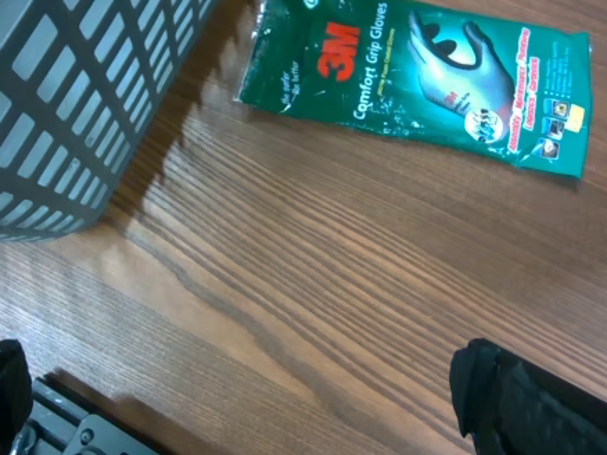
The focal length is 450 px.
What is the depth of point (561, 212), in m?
0.37
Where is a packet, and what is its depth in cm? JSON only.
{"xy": [387, 65], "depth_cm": 38.5}
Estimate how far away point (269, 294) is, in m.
0.37
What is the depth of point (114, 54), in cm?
24.9
